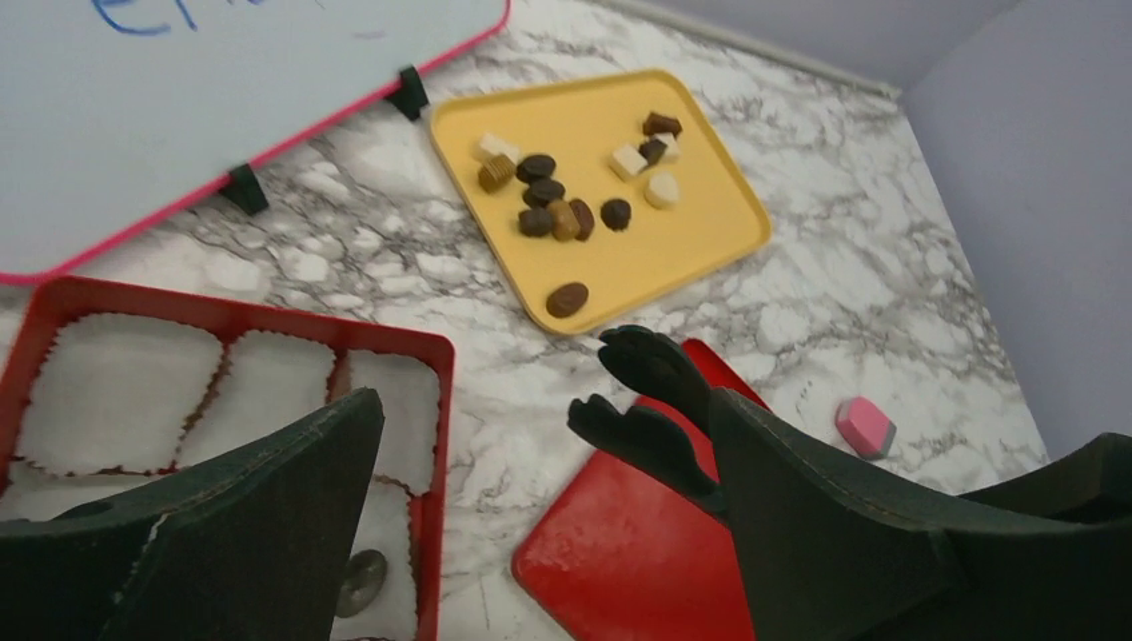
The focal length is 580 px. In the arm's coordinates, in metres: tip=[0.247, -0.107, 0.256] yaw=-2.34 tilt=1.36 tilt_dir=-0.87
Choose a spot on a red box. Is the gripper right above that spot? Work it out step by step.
Red box: pixel (72, 297)
Going straight down, the gripper lands at: (386, 519)
Gap right in the image ≈ -0.171 m
Gap up in the image ≈ 0.093 m
Image right, in the arm's axes = (cos(yaw), sin(yaw)) = (cos(-2.34), sin(-2.34)) = (-0.696, -0.718)
Image up, in the arm's axes = (-sin(yaw), cos(yaw)) = (0.718, -0.696)
Move = gap right * image right + gap up * image up = -0.171 * (-0.696, -0.718) + 0.093 * (0.718, -0.696) = (0.186, 0.058) m
Goal = tip + move = (0.247, -0.107) + (0.186, 0.058) = (0.433, -0.049) m
Distance to move = sqrt(0.186^2 + 0.058^2) = 0.195 m
Lined up (within 0.02 m)? 0.195 >= 0.02, so no
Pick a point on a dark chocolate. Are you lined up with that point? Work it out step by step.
Dark chocolate: pixel (614, 210)
Going straight down, the gripper lands at: (386, 519)
Gap right in the image ≈ 0.153 m
Gap up in the image ≈ 0.264 m
Image right, in the arm's axes = (cos(yaw), sin(yaw)) = (cos(-2.34), sin(-2.34)) = (-0.696, -0.718)
Image up, in the arm's axes = (-sin(yaw), cos(yaw)) = (0.718, -0.696)
Move = gap right * image right + gap up * image up = 0.153 * (-0.696, -0.718) + 0.264 * (0.718, -0.696) = (0.083, -0.294) m
Goal = tip + move = (0.247, -0.107) + (0.083, -0.294) = (0.330, -0.401) m
Distance to move = sqrt(0.083^2 + (-0.294)^2) = 0.305 m
Lined up (within 0.02 m)? 0.305 >= 0.02, so no
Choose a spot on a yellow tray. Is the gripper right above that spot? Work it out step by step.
Yellow tray: pixel (576, 119)
Going straight down, the gripper lands at: (386, 519)
Gap right in the image ≈ 0.122 m
Gap up in the image ≈ 0.366 m
Image right, in the arm's axes = (cos(yaw), sin(yaw)) = (cos(-2.34), sin(-2.34)) = (-0.696, -0.718)
Image up, in the arm's axes = (-sin(yaw), cos(yaw)) = (0.718, -0.696)
Move = gap right * image right + gap up * image up = 0.122 * (-0.696, -0.718) + 0.366 * (0.718, -0.696) = (0.178, -0.342) m
Goal = tip + move = (0.247, -0.107) + (0.178, -0.342) = (0.425, -0.449) m
Distance to move = sqrt(0.178^2 + (-0.342)^2) = 0.386 m
Lined up (within 0.02 m)? 0.386 >= 0.02, so no
